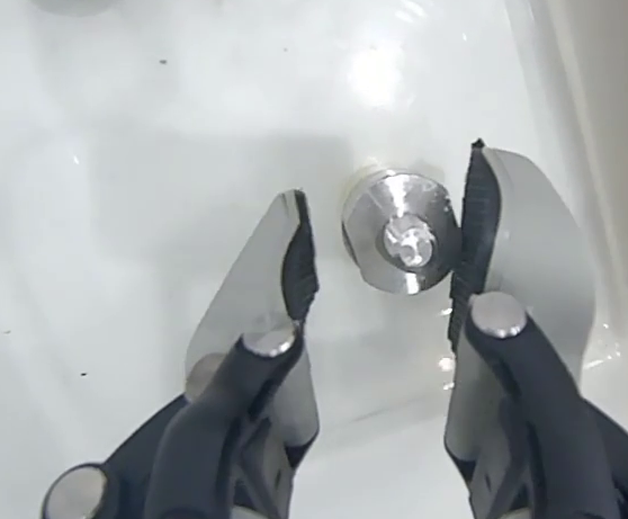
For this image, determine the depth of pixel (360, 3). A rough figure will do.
0.14 m

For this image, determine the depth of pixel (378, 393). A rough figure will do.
0.17 m

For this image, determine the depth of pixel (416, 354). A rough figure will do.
0.16 m

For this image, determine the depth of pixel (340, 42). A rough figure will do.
0.14 m

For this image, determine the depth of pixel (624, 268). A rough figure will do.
0.15 m

